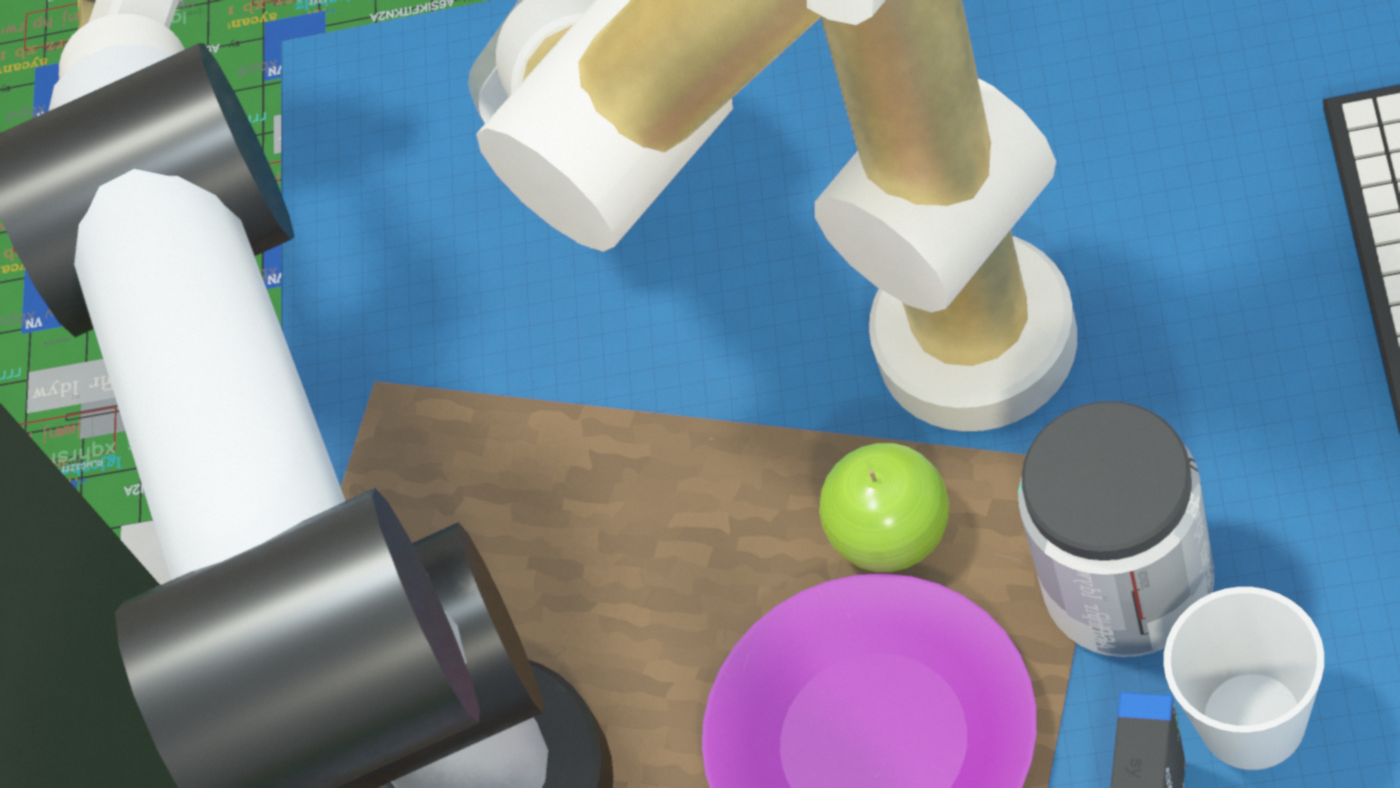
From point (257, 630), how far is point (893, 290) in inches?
19.79

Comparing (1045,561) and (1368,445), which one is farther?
(1368,445)

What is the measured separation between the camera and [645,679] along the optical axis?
5.143 feet

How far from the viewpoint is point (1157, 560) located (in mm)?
1421

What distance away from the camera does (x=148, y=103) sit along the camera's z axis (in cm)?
130.5

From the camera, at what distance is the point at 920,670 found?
1.531 metres

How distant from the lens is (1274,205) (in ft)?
5.334

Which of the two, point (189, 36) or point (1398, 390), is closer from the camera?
point (1398, 390)

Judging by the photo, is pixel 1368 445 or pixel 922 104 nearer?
pixel 922 104

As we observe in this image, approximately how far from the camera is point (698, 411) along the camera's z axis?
164.2 centimetres

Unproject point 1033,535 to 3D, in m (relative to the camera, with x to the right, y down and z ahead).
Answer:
(0.164, 0.069, 1.440)

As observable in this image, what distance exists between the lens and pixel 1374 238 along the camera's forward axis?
1583 millimetres

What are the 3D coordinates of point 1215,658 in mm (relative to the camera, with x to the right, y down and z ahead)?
(259, 133, 1474)

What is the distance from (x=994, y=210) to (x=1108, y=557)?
182 mm

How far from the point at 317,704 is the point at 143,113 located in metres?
0.332

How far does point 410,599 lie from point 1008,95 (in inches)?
27.85

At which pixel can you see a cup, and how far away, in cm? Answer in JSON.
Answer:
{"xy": [1246, 674], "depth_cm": 149.3}

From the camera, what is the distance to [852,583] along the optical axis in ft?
5.068
